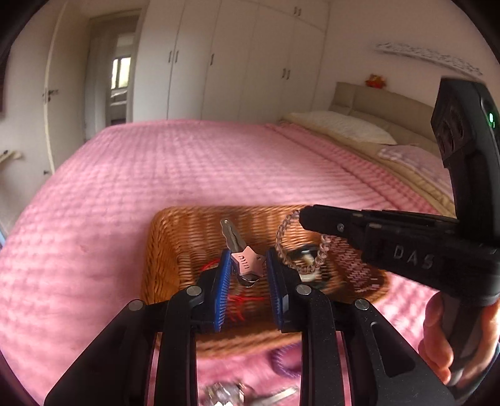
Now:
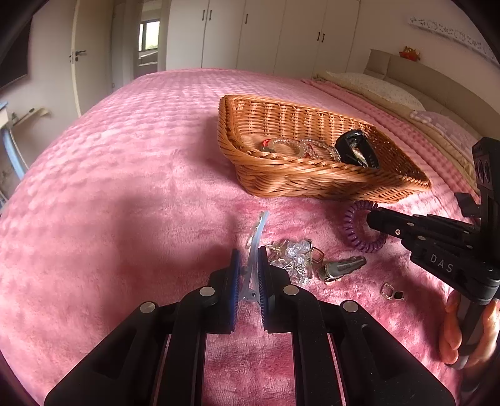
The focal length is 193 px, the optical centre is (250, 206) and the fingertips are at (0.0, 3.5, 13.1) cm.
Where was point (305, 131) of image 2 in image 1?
[252, 237]
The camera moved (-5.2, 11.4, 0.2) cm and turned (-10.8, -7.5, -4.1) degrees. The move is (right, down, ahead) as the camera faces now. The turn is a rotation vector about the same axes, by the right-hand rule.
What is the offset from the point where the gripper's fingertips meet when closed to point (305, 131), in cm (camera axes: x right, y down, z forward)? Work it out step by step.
Same point in image 1: (252, 237)
Lens distortion: too large to triangulate
Depth by eye ≈ 29.0 cm
Right of the camera ≈ 9.0 cm
Down from the camera ≈ -12.2 cm
From the fingertips = (right, down, depth) - fingertips = (9.0, -12.2, 29.0) - (0.0, 3.5, 13.1) = (9.0, -15.7, 15.9) cm
Between the fingers? no
